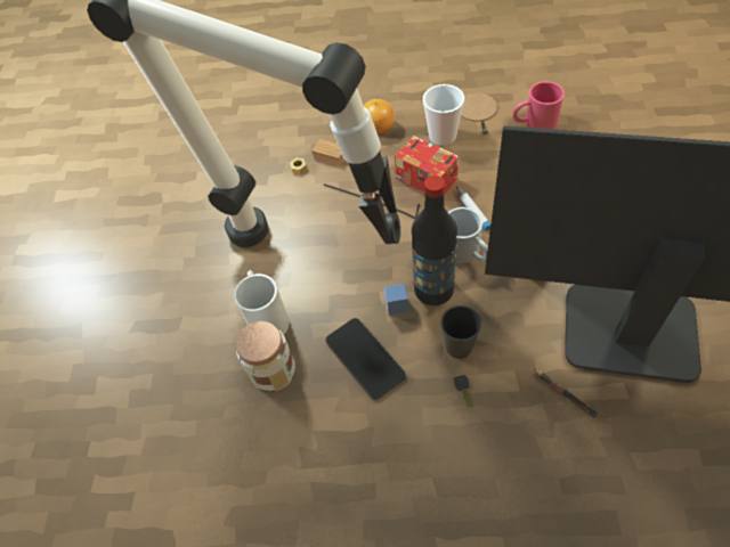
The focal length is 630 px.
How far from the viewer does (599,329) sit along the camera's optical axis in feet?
3.648

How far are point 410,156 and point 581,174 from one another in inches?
20.89

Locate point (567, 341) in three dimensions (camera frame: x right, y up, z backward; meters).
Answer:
(0.354, -0.119, -1.105)

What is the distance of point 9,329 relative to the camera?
1234 millimetres

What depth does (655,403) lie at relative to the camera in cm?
104.1

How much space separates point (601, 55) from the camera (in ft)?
4.981

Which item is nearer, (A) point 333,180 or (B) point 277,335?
(B) point 277,335

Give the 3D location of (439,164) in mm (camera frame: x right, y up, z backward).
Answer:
(151, 220, -1279)

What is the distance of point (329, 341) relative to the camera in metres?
1.149

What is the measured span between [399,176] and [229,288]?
426mm

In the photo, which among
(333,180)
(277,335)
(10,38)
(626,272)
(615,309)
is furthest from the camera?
(10,38)

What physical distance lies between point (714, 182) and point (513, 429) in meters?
0.486

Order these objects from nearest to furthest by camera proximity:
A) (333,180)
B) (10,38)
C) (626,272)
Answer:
(626,272) < (333,180) < (10,38)

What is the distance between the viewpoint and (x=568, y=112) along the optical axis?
142.4cm

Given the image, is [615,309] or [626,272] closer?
[626,272]

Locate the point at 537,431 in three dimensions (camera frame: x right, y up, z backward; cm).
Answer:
(28.2, -25.8, -103.3)

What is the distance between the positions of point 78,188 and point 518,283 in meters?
0.988

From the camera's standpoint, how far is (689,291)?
0.976 meters

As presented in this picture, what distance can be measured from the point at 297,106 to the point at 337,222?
14.73 inches

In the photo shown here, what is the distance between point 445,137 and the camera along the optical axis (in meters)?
1.377

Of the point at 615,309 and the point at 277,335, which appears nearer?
the point at 277,335

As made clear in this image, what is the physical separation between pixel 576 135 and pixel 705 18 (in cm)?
109.0

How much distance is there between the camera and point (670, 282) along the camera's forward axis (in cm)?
92.3
